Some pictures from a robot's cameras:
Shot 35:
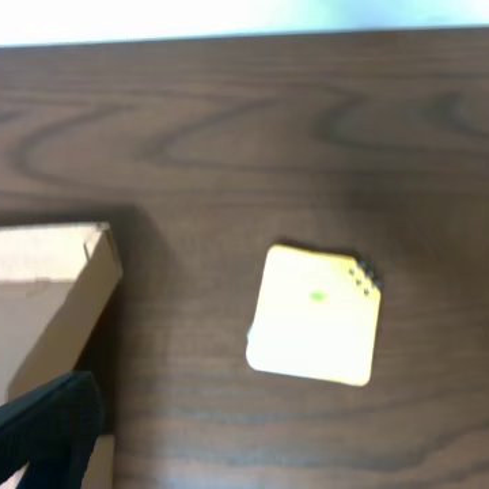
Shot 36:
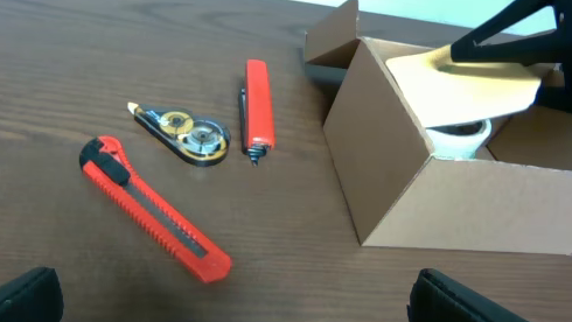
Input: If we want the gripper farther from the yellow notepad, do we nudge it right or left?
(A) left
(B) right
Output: A
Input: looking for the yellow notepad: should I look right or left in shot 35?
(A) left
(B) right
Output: B
